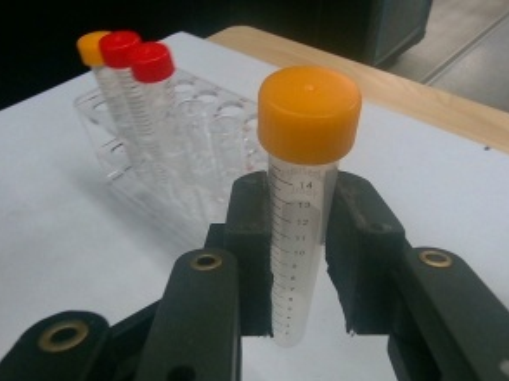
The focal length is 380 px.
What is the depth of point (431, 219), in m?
0.270
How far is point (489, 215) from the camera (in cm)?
27.0
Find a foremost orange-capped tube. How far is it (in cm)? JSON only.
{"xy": [309, 113], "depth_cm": 6.4}
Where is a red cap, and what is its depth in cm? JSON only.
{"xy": [151, 59], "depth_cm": 17.4}
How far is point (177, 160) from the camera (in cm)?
21.4
